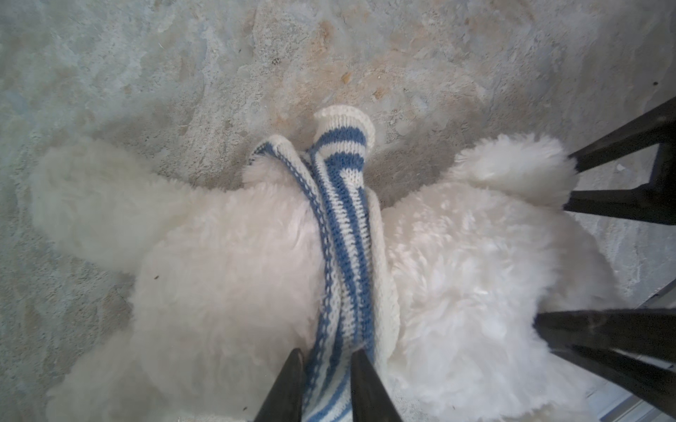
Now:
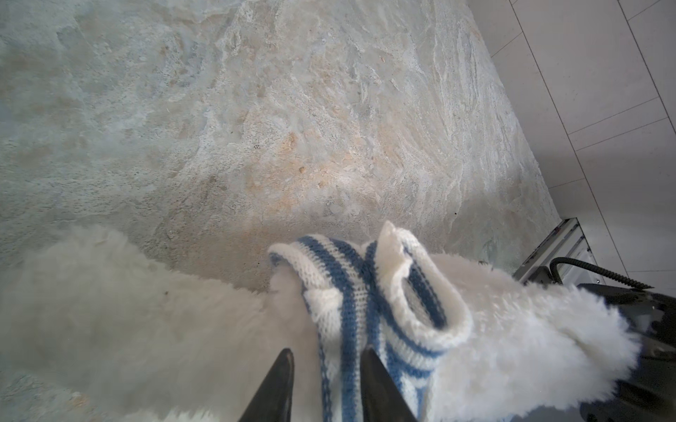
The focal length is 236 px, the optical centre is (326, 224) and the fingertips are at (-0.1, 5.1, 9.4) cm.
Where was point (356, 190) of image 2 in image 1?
[439, 89]
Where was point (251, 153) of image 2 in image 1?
[270, 74]
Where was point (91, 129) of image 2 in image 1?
[93, 97]
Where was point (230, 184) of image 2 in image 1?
[250, 125]
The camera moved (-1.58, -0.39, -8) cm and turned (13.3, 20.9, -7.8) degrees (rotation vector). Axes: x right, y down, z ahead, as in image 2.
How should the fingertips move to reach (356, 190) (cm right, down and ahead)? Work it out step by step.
Match in image 1: (439, 89)
Lens distortion: small, but non-square pixels can throw off triangulation
Depth by eye ~ 31.0 cm
Right of the camera ~ 3.9 cm
Down from the camera ~ -4.1 cm
Offset = (right, down, depth) - fingertips = (3.9, -4.1, 31.0) - (-0.1, 5.1, 9.4) = (4.0, -9.2, 21.6) cm
Would the fingertips close on that exact spot? no
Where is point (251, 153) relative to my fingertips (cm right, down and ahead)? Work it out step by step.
Match in image 1: (270, 74)
Lens distortion: small
Corrected for the turn = (270, 74) rotated by (-13.3, -20.9, 7.8) degrees = (199, 115)
Shift in x = 199 - 251 = -52 px
Pixels from centre = 199 - 326 = -127 px
Depth = (focal length * move right - pixels from centre * move ahead) / shift = (236 * (-1.58) - (-127) * (-8)) / (-52) = (-372.88 - 1016) / (-52) = -1388.88 / (-52) = 26.7 cm
Right of the camera ~ -8.4 cm
Down from the camera ~ -7.5 cm
Offset = (right, down, depth) - fingertips = (-8.4, -7.5, 26.7) - (-0.1, 5.1, 9.4) = (-8.3, -12.6, 17.3) cm
Would the fingertips close on that exact spot? no
